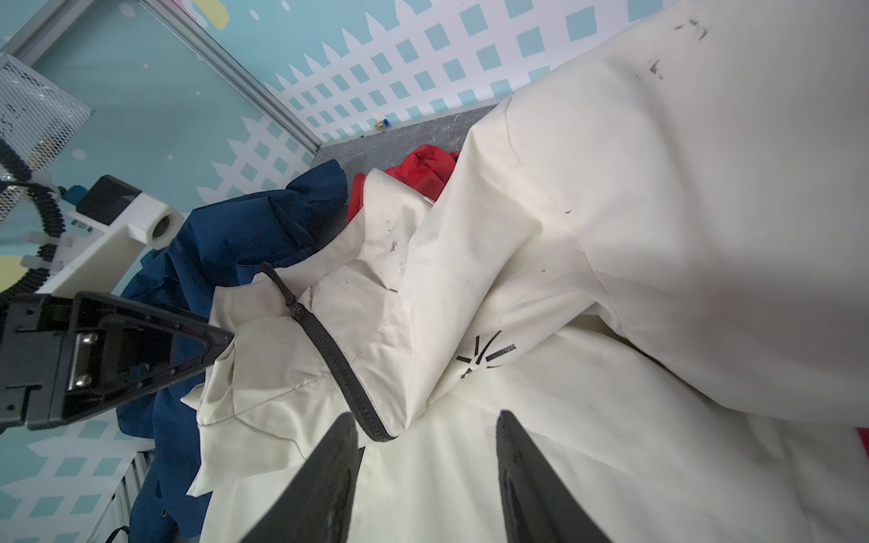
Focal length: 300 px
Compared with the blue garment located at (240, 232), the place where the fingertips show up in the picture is lower.
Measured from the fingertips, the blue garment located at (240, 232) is 0.443 meters away.
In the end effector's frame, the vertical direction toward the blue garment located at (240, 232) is down.
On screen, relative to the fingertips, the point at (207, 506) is lower.
